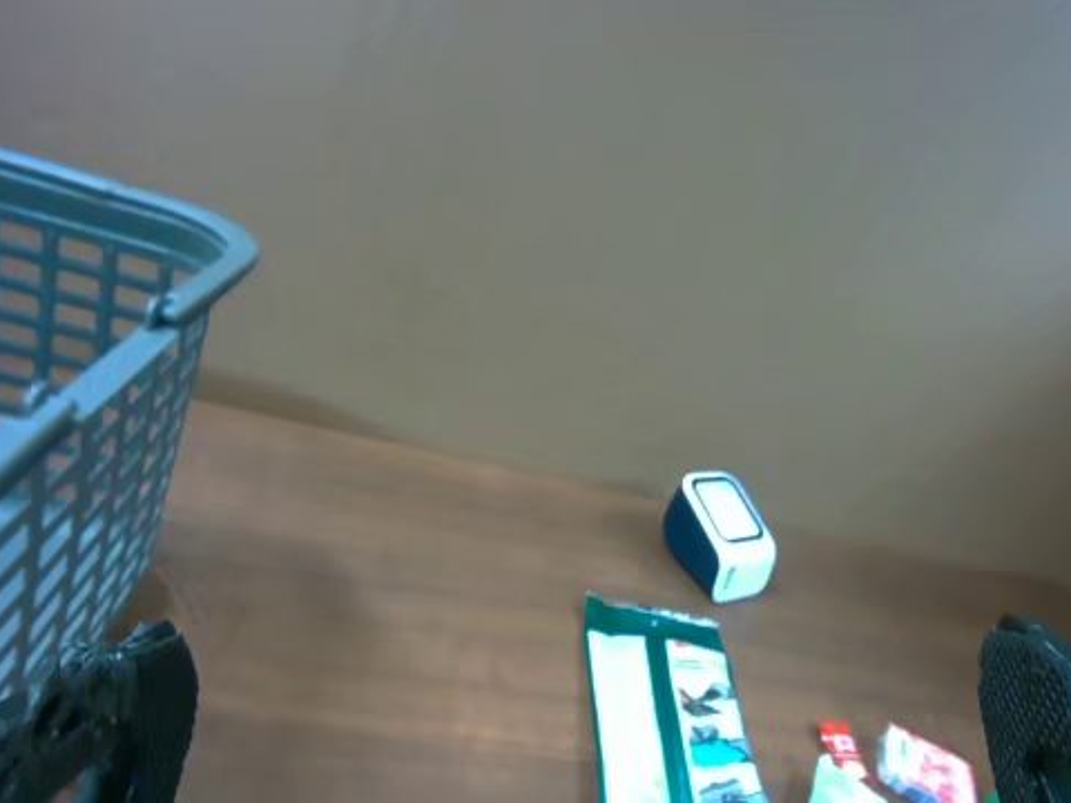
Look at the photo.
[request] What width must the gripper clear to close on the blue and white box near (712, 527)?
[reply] 99 millimetres
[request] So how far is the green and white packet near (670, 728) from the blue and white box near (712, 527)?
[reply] 234 millimetres
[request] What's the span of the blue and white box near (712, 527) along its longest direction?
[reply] 140 millimetres
